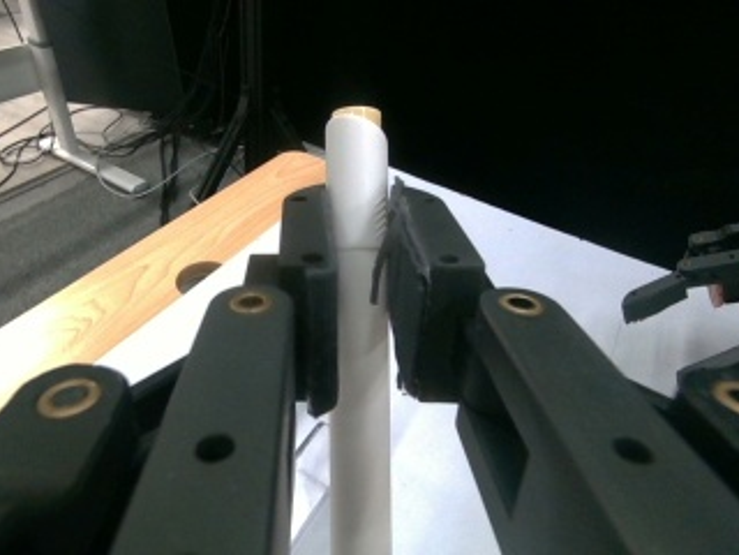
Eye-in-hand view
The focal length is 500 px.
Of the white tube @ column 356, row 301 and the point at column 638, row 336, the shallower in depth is the white tube @ column 356, row 301.
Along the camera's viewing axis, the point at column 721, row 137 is 88.6 centimeters out.
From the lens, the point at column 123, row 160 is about 166.5 centimeters away.
